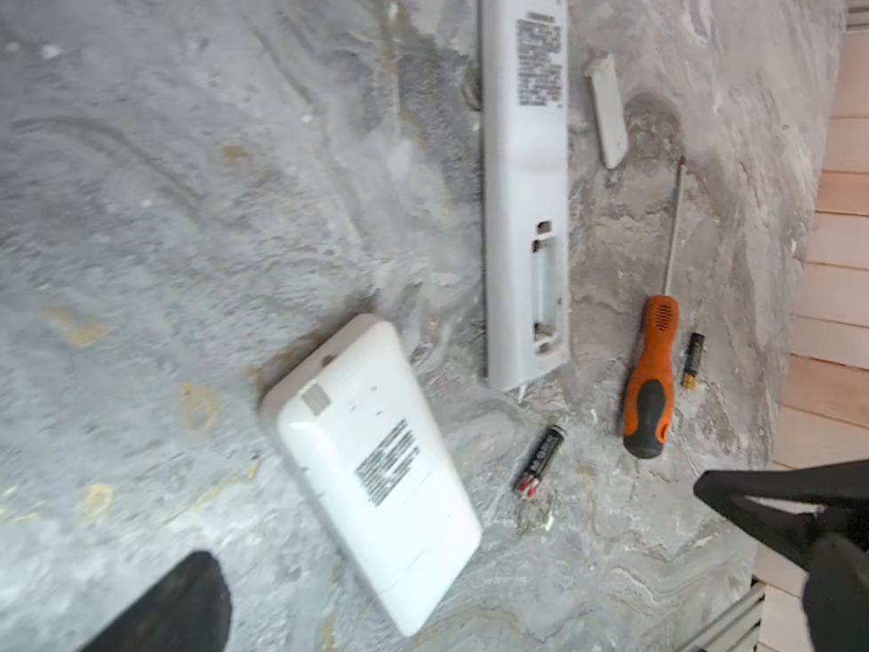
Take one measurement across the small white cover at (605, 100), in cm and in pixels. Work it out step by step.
Physical span ≈ 6.3 cm
Edges: (597, 57), (618, 165)
Span in the image = √((618 - 597)² + (165 - 57)²) = 110 px
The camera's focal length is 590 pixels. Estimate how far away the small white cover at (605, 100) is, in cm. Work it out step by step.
Depth = focal length × physical span / span in the image = 590 × 6.3 / 110 = 33.8 cm
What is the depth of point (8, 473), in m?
0.152
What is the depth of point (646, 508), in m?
0.457
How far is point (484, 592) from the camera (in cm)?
31.1
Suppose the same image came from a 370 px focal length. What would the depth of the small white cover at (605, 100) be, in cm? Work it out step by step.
Depth = focal length × physical span / span in the image = 370 × 6.3 / 110 = 21.2 cm
